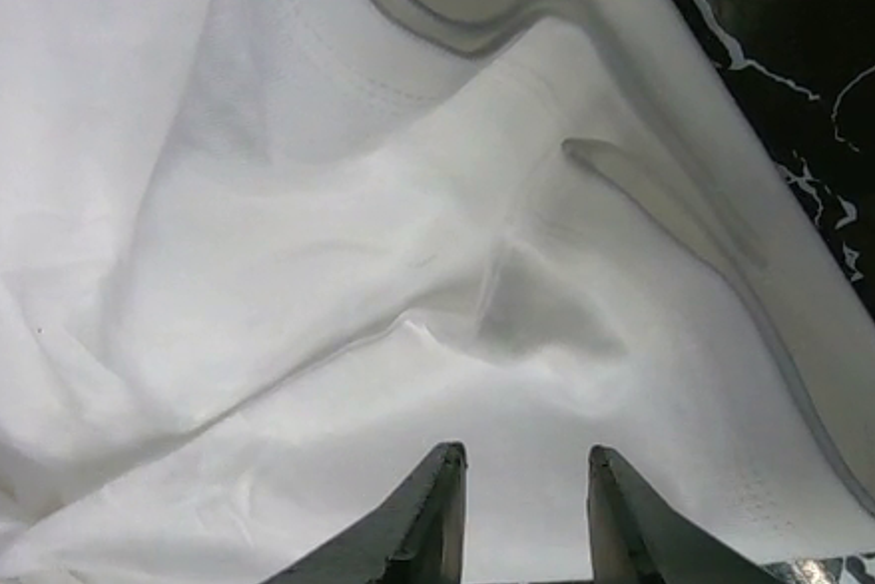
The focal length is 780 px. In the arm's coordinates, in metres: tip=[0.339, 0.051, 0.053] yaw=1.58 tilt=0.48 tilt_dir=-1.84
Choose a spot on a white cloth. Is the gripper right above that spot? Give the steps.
White cloth: pixel (234, 244)
Where the gripper would land: (591, 357)
Error right in the picture ≈ -0.096 m
Error up in the picture ≈ 0.005 m
Picture right, in the arm's axes = (cos(yaw), sin(yaw)) = (cos(1.58), sin(1.58)) = (-0.009, 1.000)
Picture up, in the arm's axes = (-sin(yaw), cos(yaw)) = (-1.000, -0.009)
Move = error right × picture right + error up × picture up = -0.096 × (-0.009, 1.000) + 0.005 × (-1.000, -0.009) = (-0.004, -0.096) m
New position = tip + move = (0.339, 0.051) + (-0.004, -0.096) = (0.335, -0.045) m
Length of the move = √((-0.004)² + (-0.096)²) = 0.096 m
Lined up (within 0.02 m)? 0.096 ≥ 0.02, so no
